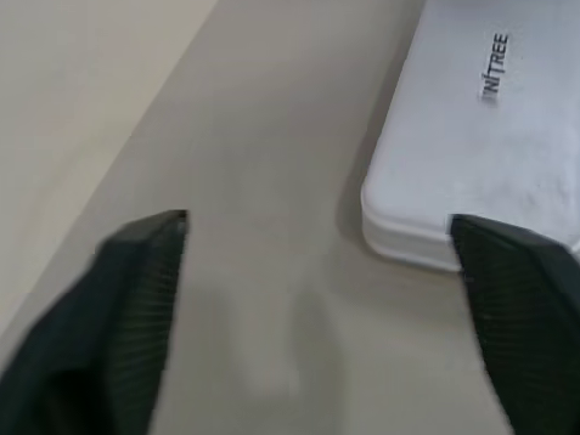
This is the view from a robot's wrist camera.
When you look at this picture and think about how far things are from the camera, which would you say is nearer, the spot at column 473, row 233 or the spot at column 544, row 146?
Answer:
The spot at column 473, row 233.
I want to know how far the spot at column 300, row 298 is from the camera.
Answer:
22.7 cm.
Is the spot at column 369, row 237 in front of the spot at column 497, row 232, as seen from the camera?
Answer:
No.
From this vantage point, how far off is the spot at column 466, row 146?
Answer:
22.2 cm.
